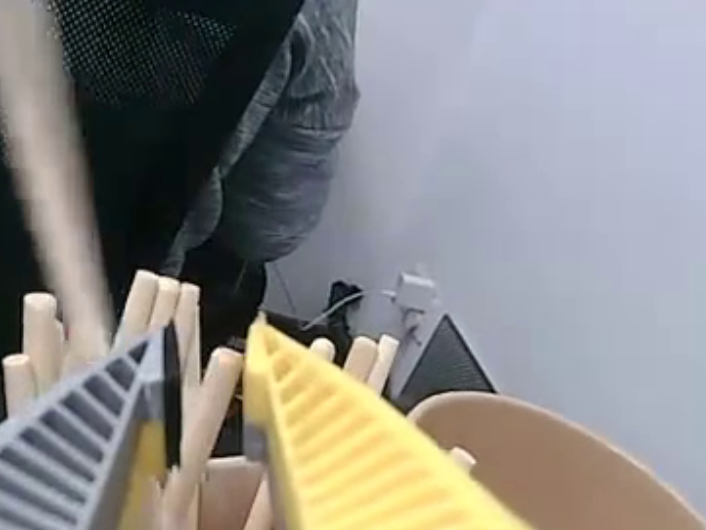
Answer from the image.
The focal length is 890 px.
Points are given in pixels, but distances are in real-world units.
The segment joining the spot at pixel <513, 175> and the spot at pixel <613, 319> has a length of 287 millimeters.
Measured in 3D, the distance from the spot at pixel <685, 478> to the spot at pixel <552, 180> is 414 millimeters.
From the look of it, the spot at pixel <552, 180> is 1195 millimeters from the camera.
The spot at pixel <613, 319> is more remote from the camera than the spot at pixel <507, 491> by 826 millimeters.
